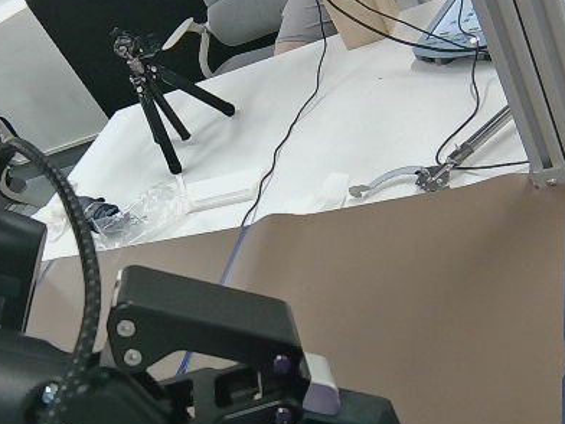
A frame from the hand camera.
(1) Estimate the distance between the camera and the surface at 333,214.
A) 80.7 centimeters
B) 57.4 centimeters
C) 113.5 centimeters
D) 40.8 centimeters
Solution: A
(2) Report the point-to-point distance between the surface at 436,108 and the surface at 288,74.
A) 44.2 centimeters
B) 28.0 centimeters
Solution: A
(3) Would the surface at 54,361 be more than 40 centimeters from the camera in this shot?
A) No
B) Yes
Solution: A
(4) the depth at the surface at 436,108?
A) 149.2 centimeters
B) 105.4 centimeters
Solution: B
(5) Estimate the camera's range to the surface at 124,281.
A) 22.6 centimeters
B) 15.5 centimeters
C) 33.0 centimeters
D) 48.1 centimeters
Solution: A
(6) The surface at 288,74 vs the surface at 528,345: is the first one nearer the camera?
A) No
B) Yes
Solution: A
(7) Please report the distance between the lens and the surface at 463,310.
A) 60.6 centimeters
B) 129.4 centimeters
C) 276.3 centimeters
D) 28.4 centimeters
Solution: A
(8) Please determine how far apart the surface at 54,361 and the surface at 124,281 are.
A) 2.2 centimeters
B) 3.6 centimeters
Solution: B
